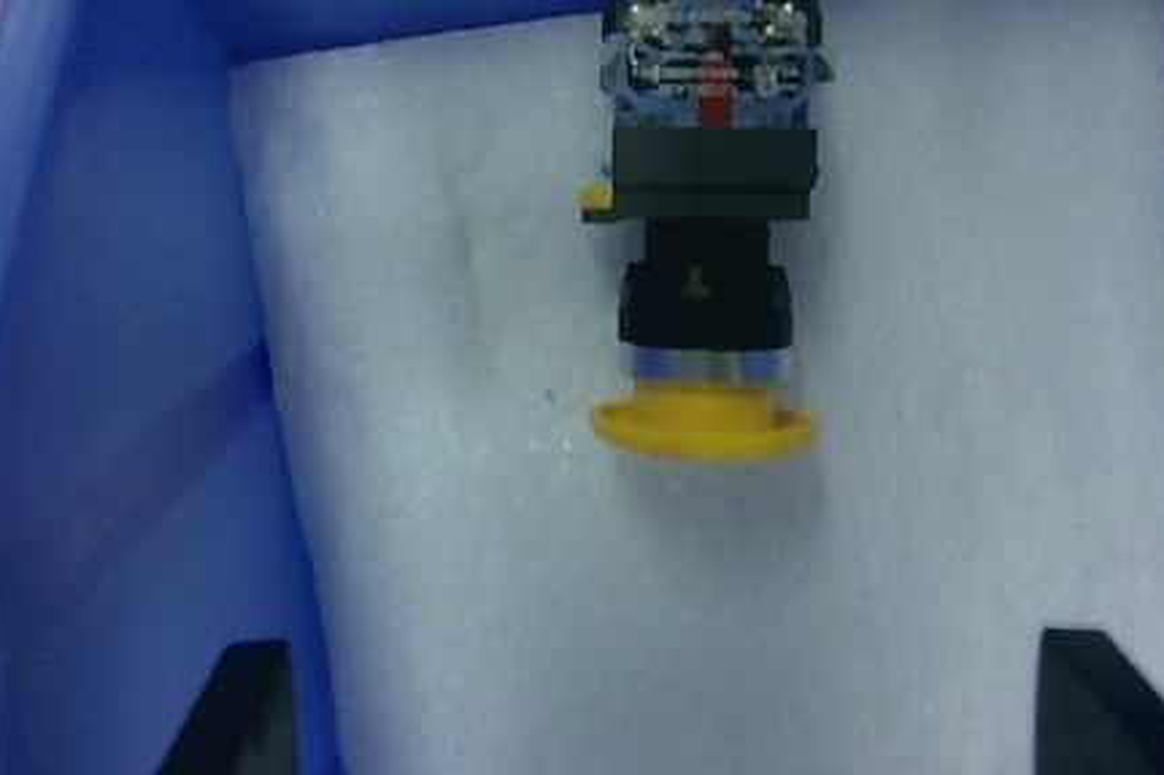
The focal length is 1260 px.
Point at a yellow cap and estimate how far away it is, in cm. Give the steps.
Position in the image: (687, 419)
Edge pixels: (592, 416), (816, 426)
Apparent size = √((816 − 592)² + (426 − 416)²) = 224 px
True size ≈ 4.2 cm
Depth = focal length × true size ÷ apparent size = 1260 × 4.2 ÷ 224 = 23.6 cm
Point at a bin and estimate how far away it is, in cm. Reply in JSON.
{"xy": [74, 519], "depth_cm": 17.6}
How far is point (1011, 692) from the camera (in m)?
0.248
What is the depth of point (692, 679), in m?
0.254
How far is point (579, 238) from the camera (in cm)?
24.9
